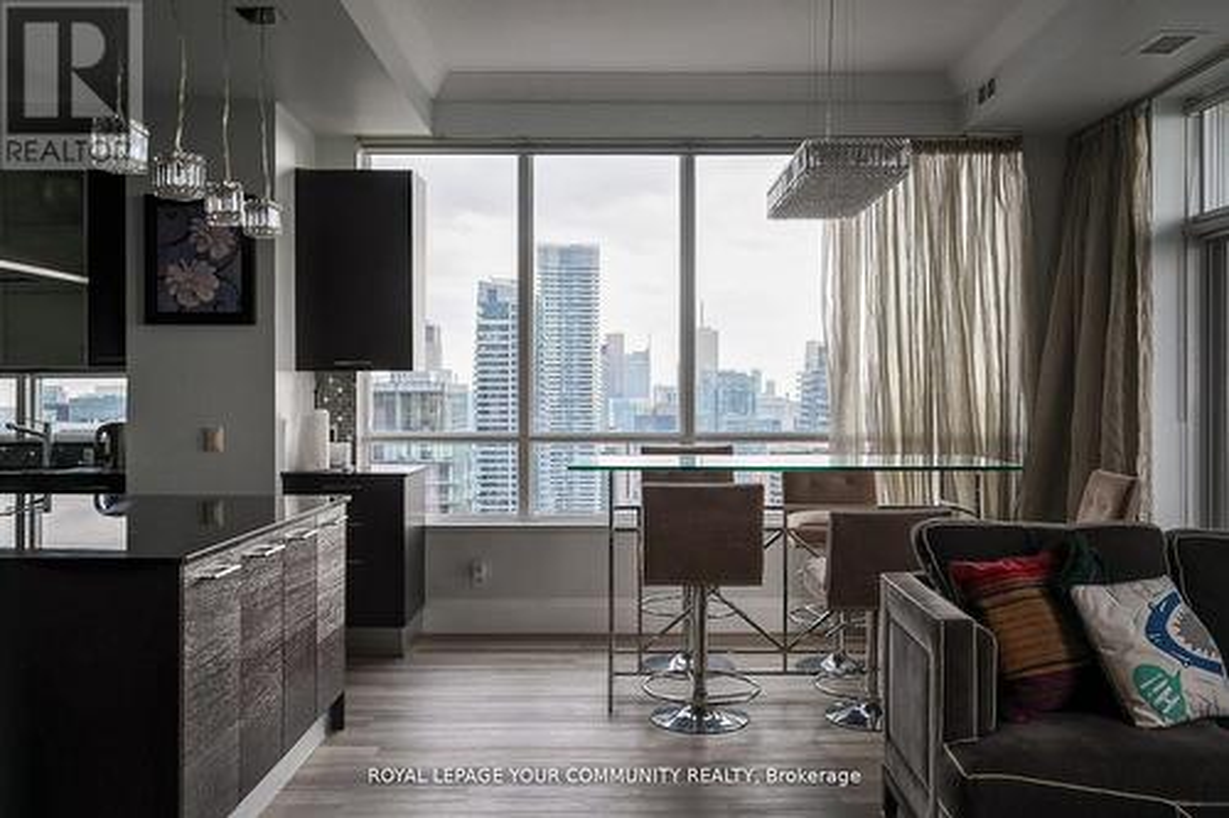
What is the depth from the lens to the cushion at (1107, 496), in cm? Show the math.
Edges: (1080, 499), (1138, 499)
Physical size across the line of sight ≈ 22.7 cm
Size in the image = 1138 - 1080 = 58 px
Focal length ≈ 990 px
Distance from the camera = focal length * physical size / size in the image = 990 * 22.7 / 58 = 387.5 cm
